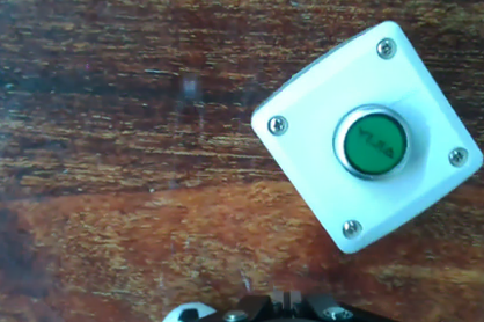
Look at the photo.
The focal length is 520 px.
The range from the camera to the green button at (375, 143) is 0.196 m.
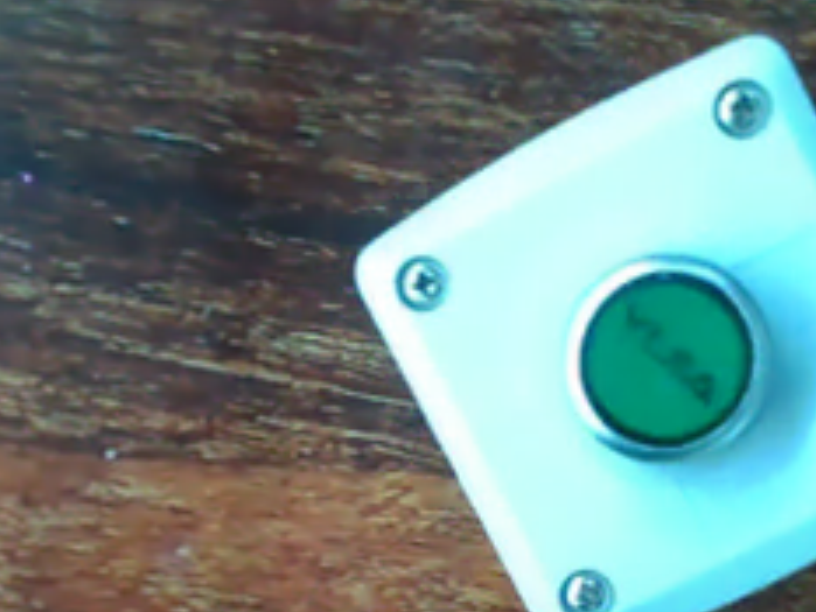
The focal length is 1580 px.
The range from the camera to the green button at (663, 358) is 0.218 m.
